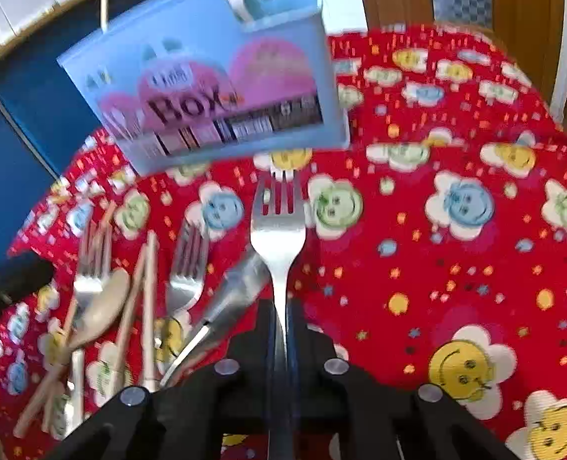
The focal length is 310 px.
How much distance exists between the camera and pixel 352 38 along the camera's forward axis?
1.024ft

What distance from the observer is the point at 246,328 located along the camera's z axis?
14.1 cm

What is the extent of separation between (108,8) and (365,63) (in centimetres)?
63.2

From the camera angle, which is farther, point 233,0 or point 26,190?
point 26,190

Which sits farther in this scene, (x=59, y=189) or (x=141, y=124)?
(x=59, y=189)

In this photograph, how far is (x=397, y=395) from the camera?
2.64 inches

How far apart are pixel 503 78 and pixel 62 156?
2.526 ft

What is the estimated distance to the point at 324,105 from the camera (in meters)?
0.184

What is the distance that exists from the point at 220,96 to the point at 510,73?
0.913ft

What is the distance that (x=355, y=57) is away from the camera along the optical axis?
0.977 ft

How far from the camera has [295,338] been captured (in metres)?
0.091

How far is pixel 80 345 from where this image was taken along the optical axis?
153mm

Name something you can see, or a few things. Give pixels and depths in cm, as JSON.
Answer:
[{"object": "red cloth", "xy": [501, 284], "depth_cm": 11.3}, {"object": "steel fork", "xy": [279, 229], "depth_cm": 13.9}]

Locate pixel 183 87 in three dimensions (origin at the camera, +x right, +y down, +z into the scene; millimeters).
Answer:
(-63, -90, 171)

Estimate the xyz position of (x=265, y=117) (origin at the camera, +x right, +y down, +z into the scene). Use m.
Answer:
(-0.012, -0.074, 0.191)

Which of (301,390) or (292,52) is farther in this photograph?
(292,52)

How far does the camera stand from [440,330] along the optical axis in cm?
11.3

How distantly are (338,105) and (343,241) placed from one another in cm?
9.6
